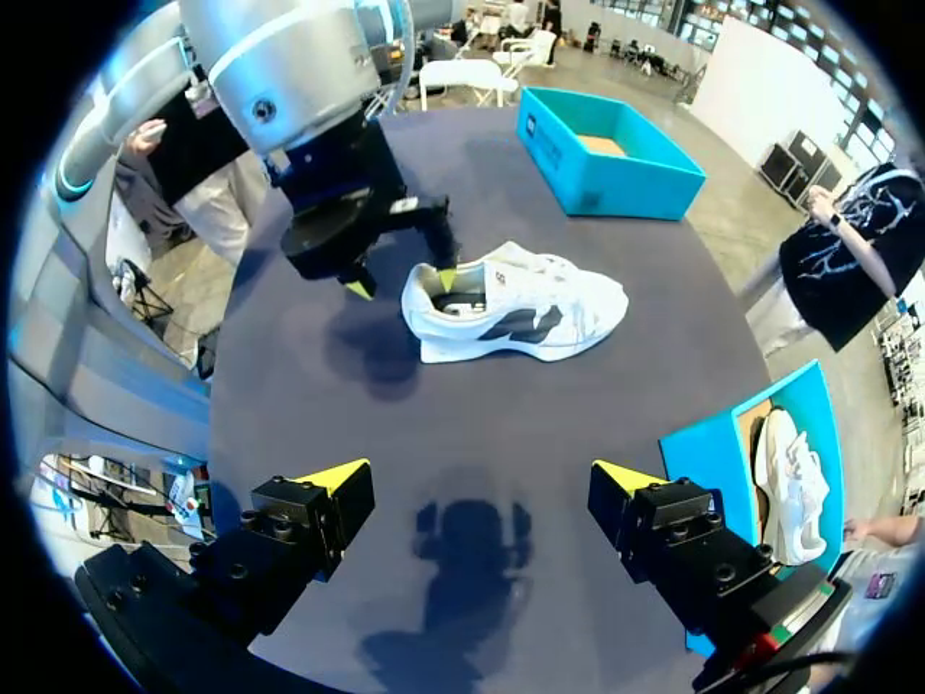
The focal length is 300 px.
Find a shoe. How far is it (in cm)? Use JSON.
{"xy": [518, 300], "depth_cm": 30.4}
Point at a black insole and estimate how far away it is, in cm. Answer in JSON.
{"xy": [457, 297], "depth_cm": 36.5}
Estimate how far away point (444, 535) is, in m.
0.296
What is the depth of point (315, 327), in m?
0.391
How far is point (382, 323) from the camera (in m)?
0.397
